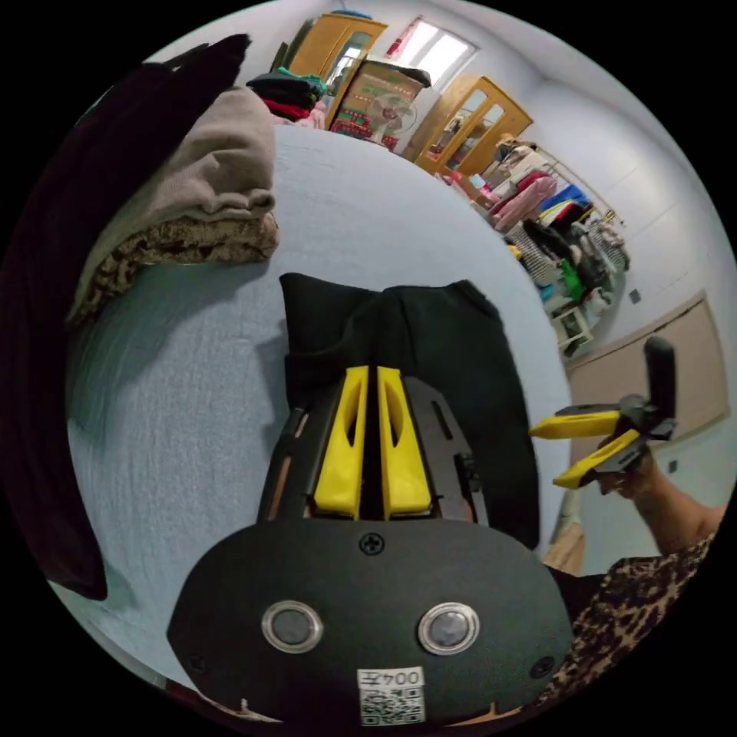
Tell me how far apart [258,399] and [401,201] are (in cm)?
46.6

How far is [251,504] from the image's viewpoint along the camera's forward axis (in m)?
0.127

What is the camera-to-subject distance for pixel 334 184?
11.80 inches

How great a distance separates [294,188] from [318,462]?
394mm

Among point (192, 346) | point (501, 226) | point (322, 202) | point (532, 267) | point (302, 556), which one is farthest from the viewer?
point (501, 226)

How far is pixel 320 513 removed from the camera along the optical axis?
61mm

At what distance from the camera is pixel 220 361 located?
151 millimetres

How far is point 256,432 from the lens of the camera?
0.147 meters

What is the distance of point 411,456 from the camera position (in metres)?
0.075

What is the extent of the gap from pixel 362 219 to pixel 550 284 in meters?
1.733

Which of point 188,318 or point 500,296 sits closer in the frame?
point 188,318

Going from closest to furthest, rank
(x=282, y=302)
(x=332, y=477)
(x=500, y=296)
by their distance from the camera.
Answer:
(x=332, y=477) → (x=282, y=302) → (x=500, y=296)

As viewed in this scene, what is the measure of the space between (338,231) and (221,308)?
0.623ft

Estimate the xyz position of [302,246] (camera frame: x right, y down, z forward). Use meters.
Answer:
(-0.080, -0.154, 0.224)

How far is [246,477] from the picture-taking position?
13.3 centimetres

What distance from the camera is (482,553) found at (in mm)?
41

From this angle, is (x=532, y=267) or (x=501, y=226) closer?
(x=532, y=267)

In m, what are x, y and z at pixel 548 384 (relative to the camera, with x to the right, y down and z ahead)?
(0.389, 0.018, 0.377)

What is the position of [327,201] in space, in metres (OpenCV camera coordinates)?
(-0.068, -0.276, 0.274)

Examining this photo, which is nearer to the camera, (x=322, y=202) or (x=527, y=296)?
(x=322, y=202)

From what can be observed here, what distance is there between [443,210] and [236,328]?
1.838 feet

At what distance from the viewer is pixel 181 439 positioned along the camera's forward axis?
0.394 ft

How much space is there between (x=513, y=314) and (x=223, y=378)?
0.505m
